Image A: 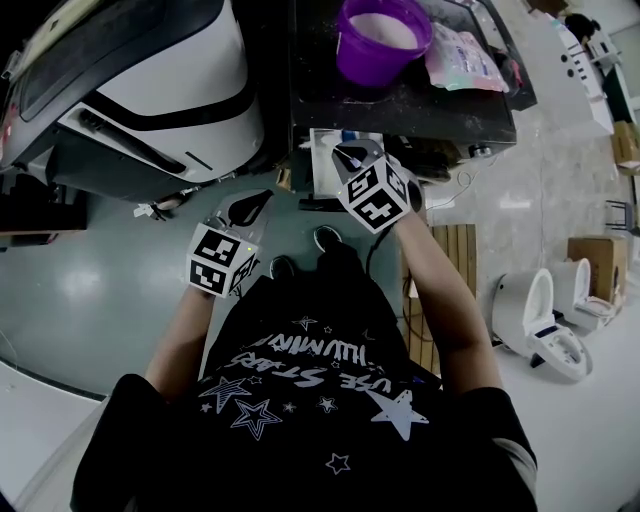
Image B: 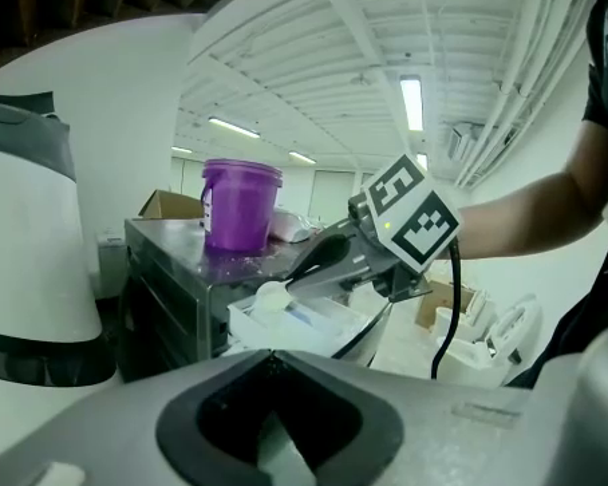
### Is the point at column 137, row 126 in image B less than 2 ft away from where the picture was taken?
nope

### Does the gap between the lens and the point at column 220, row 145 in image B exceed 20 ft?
nope

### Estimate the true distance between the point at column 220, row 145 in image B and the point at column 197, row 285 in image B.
The real-world distance between the point at column 220, row 145 in image B and the point at column 197, row 285 in image B is approximately 17.7 ft.

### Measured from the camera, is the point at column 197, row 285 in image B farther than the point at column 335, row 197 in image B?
nope

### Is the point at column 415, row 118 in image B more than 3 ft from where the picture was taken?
yep

